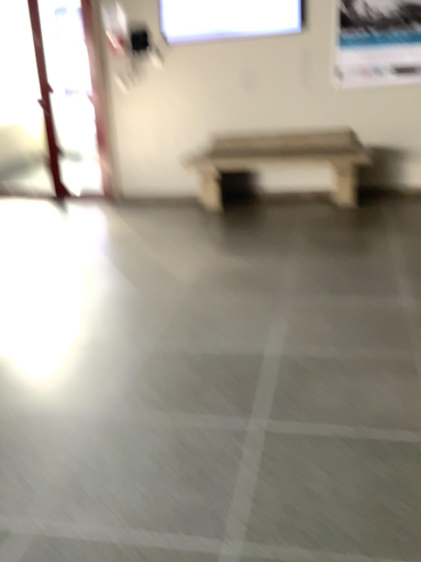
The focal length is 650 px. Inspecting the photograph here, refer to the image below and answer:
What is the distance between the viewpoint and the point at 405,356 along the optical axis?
3.12 m

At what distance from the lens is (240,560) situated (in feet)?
6.36

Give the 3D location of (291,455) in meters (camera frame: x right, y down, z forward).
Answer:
(0.30, 0.65, 2.43)

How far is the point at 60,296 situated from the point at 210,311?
1.06 meters

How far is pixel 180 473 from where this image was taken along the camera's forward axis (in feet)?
7.75

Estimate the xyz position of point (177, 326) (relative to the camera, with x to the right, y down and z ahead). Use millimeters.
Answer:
(-186, 255, 3626)

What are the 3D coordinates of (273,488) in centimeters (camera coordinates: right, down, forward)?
(22, 72, 226)

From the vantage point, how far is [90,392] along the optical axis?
297 cm

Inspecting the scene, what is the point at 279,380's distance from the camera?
2979mm

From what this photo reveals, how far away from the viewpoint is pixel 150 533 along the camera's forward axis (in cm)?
207

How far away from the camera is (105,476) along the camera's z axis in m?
2.37

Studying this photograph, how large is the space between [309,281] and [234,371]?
50.7 inches

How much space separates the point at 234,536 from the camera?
6.69 feet

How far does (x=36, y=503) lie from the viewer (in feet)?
7.35

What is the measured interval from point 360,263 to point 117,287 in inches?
65.1
